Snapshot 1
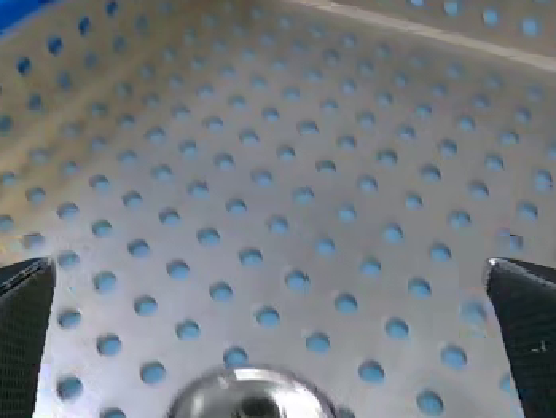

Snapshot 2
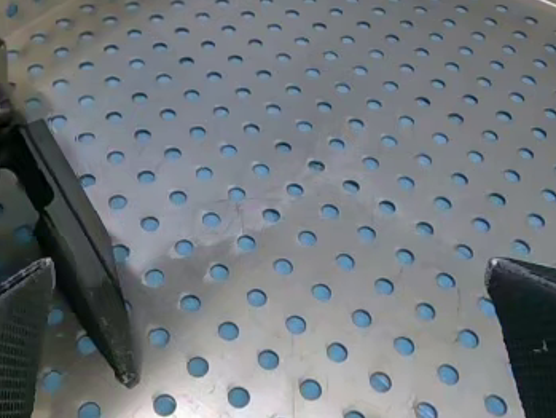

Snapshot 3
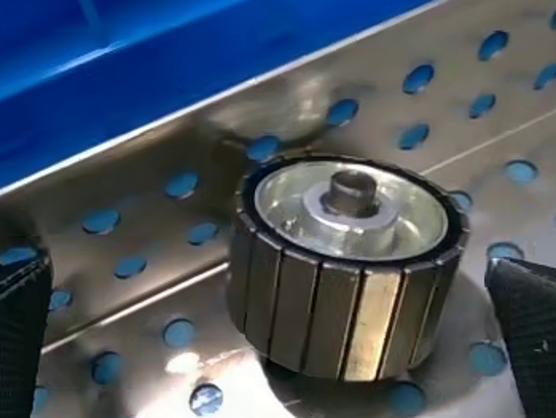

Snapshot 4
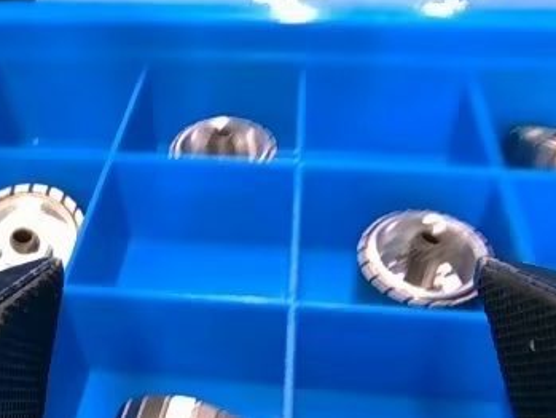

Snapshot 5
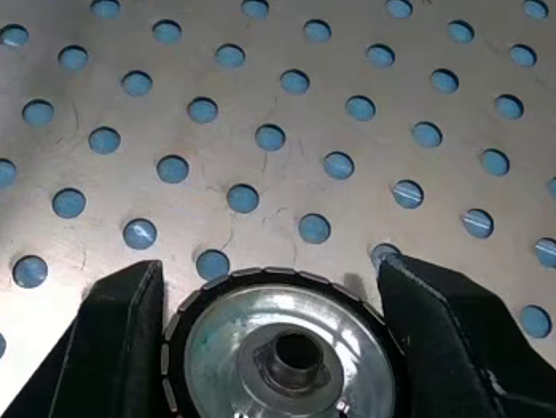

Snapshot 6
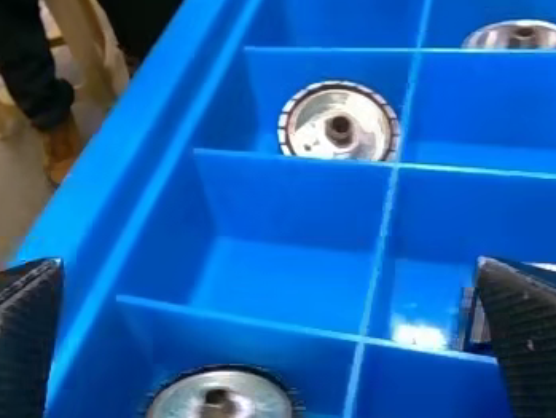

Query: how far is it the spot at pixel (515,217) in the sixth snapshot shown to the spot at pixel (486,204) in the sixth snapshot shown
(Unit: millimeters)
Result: roughly 7 mm
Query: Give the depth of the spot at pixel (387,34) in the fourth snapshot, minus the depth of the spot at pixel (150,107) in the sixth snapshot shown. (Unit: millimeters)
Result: 31 mm
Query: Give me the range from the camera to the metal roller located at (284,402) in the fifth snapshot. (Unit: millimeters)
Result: roughly 82 mm
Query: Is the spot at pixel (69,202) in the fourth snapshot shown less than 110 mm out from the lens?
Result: no
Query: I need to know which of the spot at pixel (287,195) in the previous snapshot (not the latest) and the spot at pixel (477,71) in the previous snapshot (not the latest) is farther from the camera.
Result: the spot at pixel (477,71) in the previous snapshot (not the latest)
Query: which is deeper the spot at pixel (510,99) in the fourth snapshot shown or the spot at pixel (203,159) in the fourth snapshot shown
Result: the spot at pixel (510,99) in the fourth snapshot shown
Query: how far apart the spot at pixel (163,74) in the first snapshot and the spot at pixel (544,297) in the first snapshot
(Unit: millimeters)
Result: roughly 194 mm
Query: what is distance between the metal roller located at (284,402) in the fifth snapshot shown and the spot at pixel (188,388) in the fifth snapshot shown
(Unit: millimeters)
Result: roughly 13 mm
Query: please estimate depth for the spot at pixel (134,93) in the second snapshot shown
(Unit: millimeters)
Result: roughly 256 mm
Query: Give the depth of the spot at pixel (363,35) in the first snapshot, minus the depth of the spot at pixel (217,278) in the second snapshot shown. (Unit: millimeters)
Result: 65 mm
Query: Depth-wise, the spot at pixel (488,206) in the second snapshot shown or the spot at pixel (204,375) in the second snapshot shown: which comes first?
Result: the spot at pixel (204,375) in the second snapshot shown
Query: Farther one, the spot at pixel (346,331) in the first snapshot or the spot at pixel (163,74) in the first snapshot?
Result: the spot at pixel (163,74) in the first snapshot
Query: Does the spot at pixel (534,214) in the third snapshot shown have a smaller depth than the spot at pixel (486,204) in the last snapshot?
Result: yes
